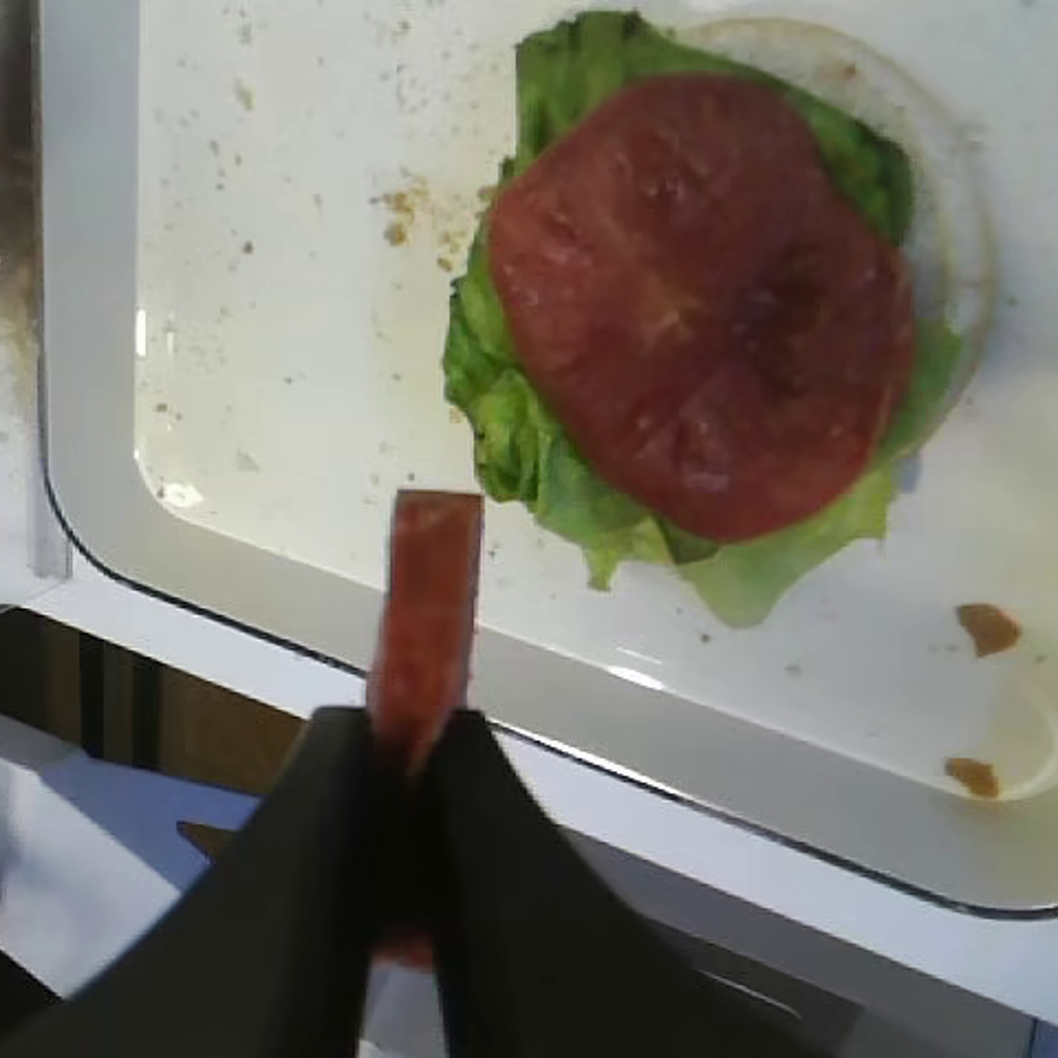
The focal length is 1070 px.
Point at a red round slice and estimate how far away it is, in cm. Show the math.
Pixel: (713, 325)
Opposite edges: (578, 128), (839, 493)
Size in pixels = √((839 - 578)² + (493 - 128)²) = 449 px
Real size ≈ 7.8 cm
Distance = focal length · real size / size in pixels = 1070 · 7.8 / 449 = 18.6 cm
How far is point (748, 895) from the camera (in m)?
0.258
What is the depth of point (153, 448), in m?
0.294
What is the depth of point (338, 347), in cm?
25.7
